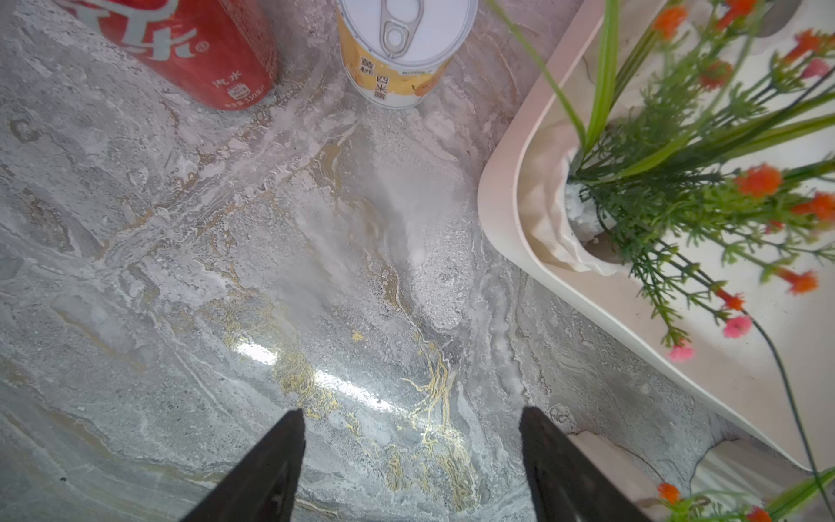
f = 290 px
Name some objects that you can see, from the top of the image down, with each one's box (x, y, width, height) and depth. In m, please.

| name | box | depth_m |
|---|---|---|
| red soda can | [54, 0, 224, 110] | 0.134 |
| yellow tin can | [338, 0, 140, 108] | 0.152 |
| white flower pot | [518, 124, 108, 152] | 0.167 |

